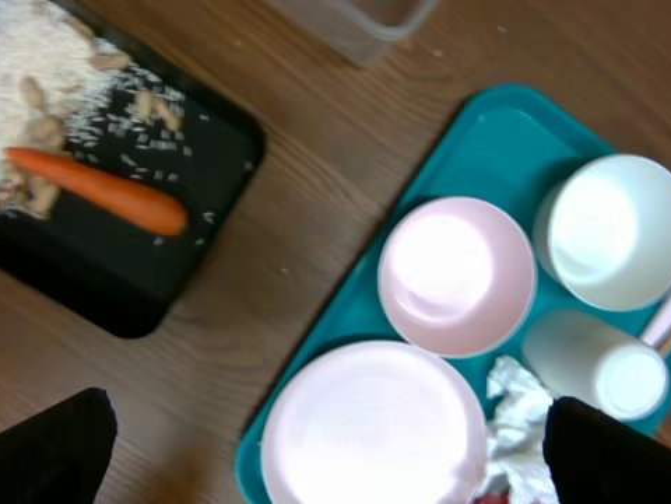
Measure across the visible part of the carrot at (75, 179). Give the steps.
True size ~ 13.8 cm
Edge pixels: (5, 151), (186, 224)
Apparent size = sqrt((186 - 5)**2 + (224 - 151)**2) = 195 px
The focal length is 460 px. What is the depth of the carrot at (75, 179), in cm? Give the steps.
Distance = focal length * true size / apparent size = 460 * 13.8 / 195 = 32.6 cm
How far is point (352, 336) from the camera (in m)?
0.380
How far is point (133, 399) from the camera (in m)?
0.368
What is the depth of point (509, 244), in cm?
34.8
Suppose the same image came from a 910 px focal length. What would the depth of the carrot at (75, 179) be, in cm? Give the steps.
Distance = focal length * true size / apparent size = 910 * 13.8 / 195 = 64.4 cm
